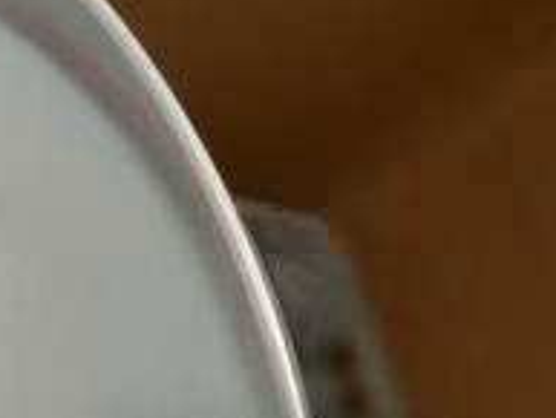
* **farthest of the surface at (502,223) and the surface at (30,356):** The surface at (502,223).
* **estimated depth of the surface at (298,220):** 60.4 centimeters.
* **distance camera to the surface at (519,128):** 64.2 centimeters.
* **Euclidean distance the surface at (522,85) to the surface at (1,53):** 55.9 centimeters.
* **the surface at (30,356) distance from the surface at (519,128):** 56.2 centimeters.
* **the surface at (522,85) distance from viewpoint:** 64.2 centimeters.
